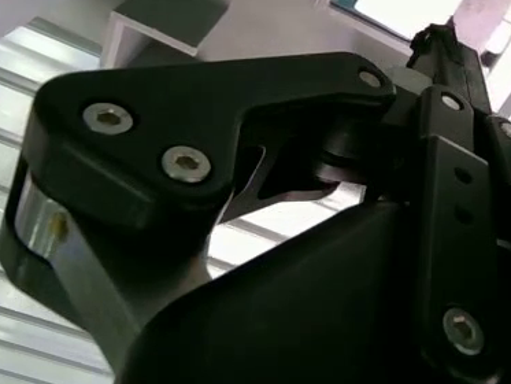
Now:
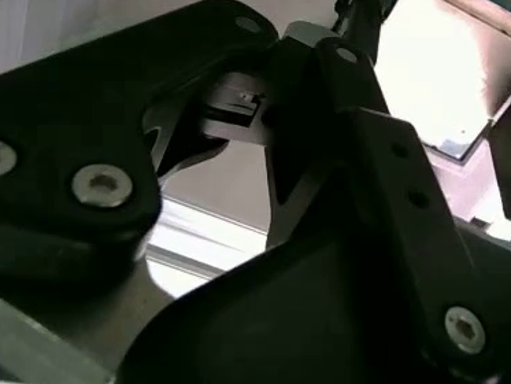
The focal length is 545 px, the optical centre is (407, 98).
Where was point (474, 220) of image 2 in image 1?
hidden
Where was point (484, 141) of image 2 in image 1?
hidden
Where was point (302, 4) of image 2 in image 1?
out of view
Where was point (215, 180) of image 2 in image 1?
hidden
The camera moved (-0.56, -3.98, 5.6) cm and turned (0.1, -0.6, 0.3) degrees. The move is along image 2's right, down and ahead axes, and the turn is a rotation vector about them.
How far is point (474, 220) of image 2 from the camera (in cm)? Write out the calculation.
In image 1: hidden, so can't triangulate
Estimated depth ≈ 21.8 cm
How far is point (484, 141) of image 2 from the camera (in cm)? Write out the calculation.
In image 1: hidden, so can't triangulate
Estimated depth ≈ 17.5 cm
